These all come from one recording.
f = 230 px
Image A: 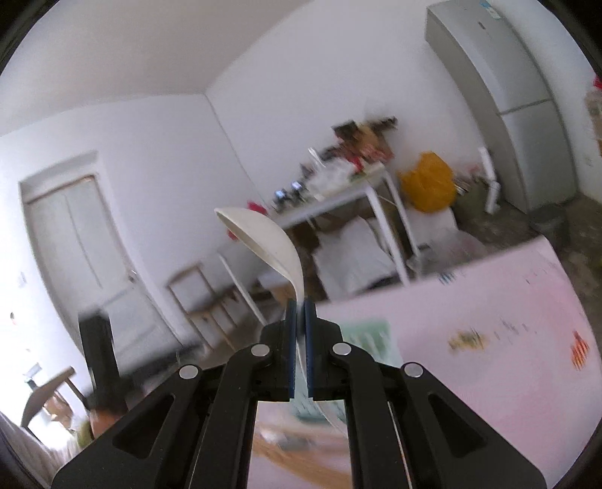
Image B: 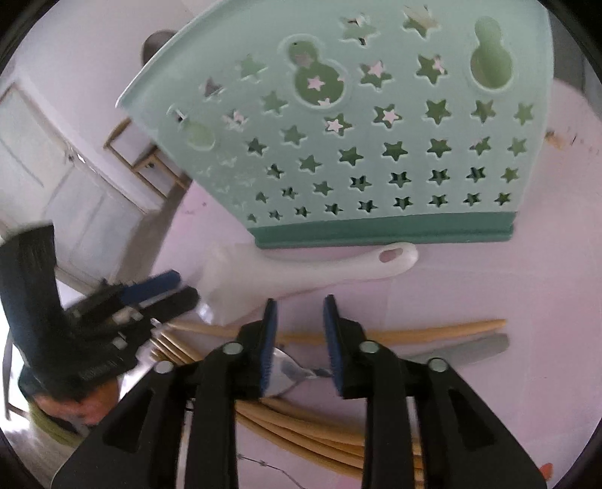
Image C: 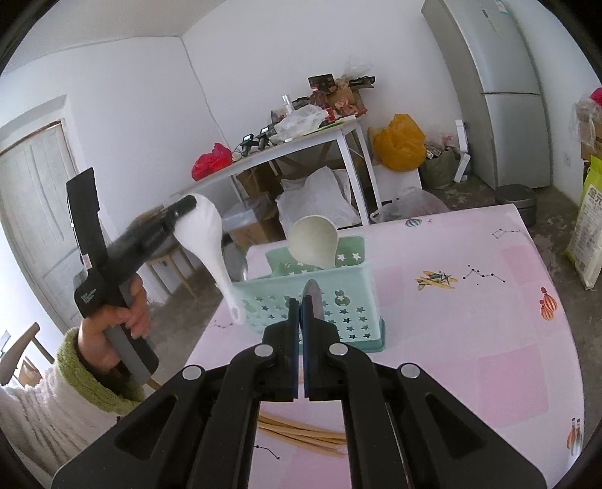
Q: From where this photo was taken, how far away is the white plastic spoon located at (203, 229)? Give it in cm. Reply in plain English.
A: Looks like 28 cm.
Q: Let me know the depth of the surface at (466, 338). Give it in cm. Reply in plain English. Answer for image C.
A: Somewhere near 22 cm.
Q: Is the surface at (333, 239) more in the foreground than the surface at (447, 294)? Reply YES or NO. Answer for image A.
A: NO
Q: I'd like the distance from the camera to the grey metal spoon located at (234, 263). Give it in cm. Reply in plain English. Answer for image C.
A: About 31 cm.
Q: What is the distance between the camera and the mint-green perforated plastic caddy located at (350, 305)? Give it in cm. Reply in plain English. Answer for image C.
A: Roughly 24 cm from the viewpoint.
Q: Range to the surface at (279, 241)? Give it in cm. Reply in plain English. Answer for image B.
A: Around 16 cm.
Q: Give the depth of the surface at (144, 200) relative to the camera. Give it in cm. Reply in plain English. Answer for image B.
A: It's about 152 cm away.
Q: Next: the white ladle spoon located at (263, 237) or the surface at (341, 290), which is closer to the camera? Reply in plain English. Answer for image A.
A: The closer one is the white ladle spoon located at (263, 237).
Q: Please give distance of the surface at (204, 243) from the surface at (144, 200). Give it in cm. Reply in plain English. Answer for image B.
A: Around 178 cm, point to point.
